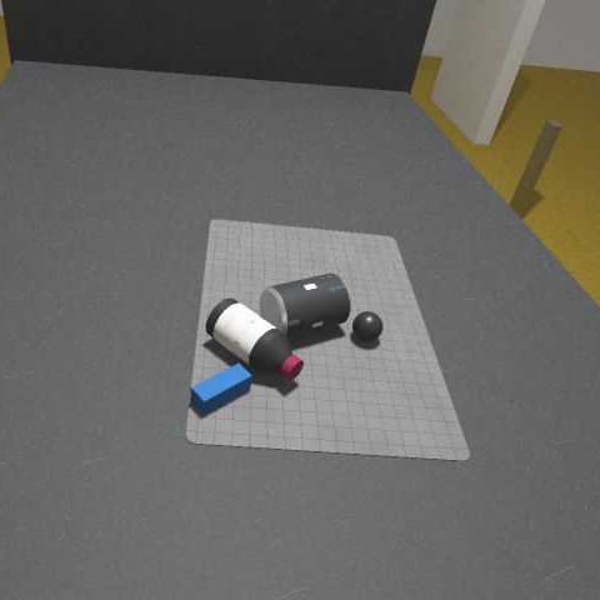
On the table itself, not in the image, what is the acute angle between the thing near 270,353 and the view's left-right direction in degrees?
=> 40 degrees
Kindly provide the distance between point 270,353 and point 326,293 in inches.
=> 5.1in
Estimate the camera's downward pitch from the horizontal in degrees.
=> 38 degrees
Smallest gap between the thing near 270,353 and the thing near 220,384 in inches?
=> 0.4in
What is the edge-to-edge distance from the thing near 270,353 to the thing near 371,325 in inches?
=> 4.3in
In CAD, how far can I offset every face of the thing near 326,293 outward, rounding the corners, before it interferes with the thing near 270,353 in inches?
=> 0.3in
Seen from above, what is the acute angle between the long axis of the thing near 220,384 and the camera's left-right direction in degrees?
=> 44 degrees
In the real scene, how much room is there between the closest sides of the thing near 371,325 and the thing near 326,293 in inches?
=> 0.4in
